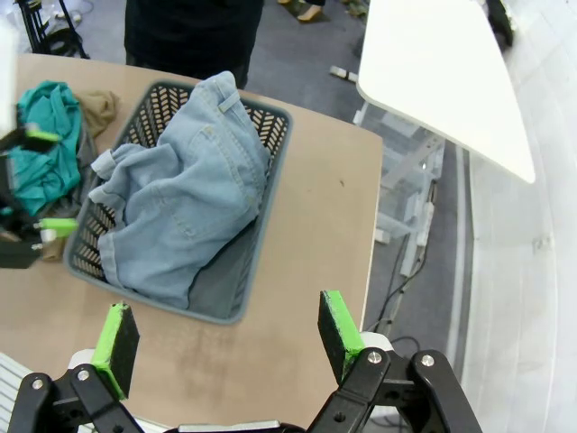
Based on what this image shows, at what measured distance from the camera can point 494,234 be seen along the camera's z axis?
149.0 centimetres

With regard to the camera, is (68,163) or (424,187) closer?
(68,163)

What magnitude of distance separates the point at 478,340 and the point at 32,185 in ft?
5.747

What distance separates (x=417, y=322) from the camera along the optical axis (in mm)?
1488

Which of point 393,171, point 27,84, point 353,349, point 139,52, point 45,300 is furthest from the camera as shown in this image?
point 393,171

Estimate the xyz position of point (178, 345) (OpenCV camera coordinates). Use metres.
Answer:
(-0.157, 0.172, 0.428)

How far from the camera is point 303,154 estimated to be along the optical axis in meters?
0.577

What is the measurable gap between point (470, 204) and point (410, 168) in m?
1.032

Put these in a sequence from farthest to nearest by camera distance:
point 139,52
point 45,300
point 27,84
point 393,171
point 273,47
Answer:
point 273,47
point 393,171
point 139,52
point 27,84
point 45,300

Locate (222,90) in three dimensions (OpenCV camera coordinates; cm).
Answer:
(-8.7, -17.4, 39.7)

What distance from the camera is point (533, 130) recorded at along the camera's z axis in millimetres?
1316

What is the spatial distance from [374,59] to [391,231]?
103.1cm

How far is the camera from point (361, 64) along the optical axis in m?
0.728

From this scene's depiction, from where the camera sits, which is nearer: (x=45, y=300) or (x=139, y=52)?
(x=45, y=300)

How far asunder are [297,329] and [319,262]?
0.111 m

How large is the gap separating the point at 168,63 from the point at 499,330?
1.627 m

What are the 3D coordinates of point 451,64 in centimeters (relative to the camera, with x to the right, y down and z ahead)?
(50.4, -49.5, 84.5)

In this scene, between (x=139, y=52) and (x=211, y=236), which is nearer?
(x=211, y=236)

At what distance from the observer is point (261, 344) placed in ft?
1.489

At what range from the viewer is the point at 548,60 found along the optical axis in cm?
120.4

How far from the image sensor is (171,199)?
0.368m

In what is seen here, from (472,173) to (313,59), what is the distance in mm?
1254

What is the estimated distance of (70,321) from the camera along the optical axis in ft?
1.307
